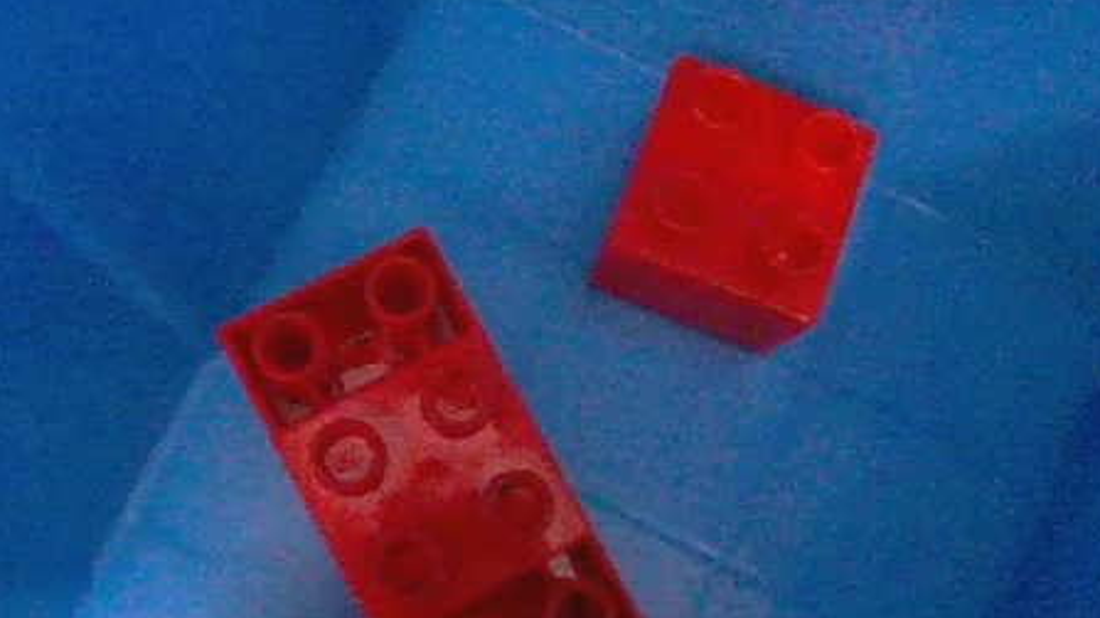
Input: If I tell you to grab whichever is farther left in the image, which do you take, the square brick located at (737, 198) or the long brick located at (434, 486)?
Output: the long brick
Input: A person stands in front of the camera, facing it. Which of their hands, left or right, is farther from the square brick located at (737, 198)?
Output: right
